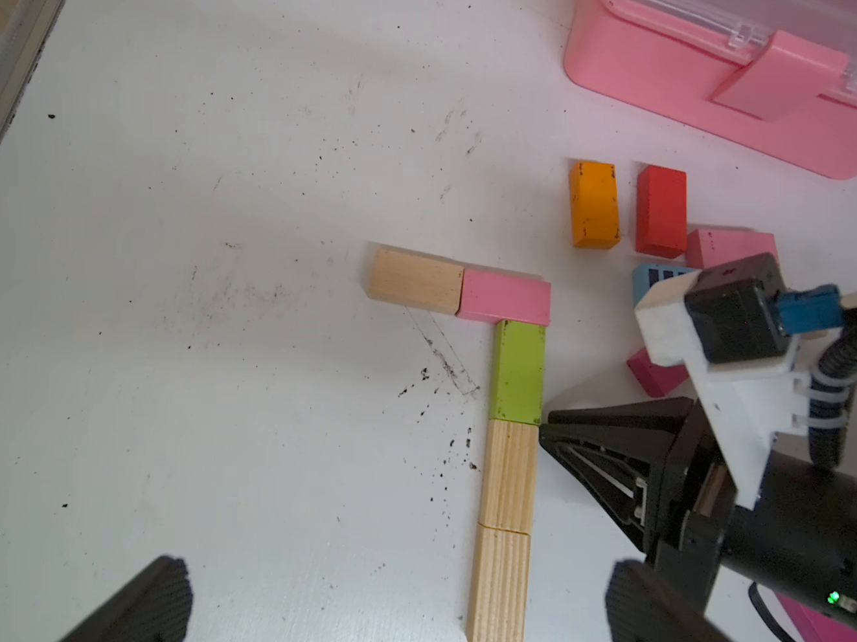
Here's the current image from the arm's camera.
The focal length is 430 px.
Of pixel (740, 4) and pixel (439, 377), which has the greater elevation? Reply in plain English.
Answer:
It's pixel (740, 4).
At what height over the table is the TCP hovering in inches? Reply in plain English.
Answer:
I'd estimate 6.8 inches.
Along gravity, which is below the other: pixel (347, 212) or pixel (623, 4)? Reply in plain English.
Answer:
Pixel (347, 212) is lower.
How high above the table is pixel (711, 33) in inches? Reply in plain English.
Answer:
It's 2.8 inches up.
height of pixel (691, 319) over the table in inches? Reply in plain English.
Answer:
It's 5.0 inches up.
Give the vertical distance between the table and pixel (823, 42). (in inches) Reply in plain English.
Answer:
It's 3.3 inches up.
